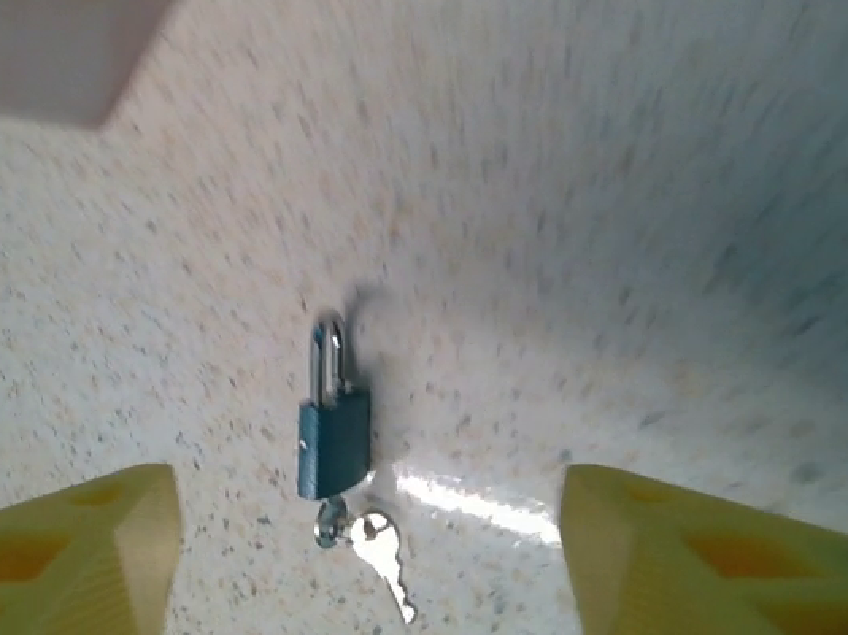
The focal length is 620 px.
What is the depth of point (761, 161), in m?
0.12
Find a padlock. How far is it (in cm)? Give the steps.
Pixel: (334, 418)
Edge pixels: (333, 496), (337, 314)
Size in the image = sqrt((337 - 333)^2 + (496 - 314)^2) = 182 px
Real size ≈ 5.0 cm
Distance from the camera = focal length * real size / size in the image = 620 * 5.0 / 182 = 17.0 cm
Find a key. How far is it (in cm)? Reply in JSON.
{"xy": [373, 532], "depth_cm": 17.6}
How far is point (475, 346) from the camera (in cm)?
15.8
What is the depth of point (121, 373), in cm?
24.0
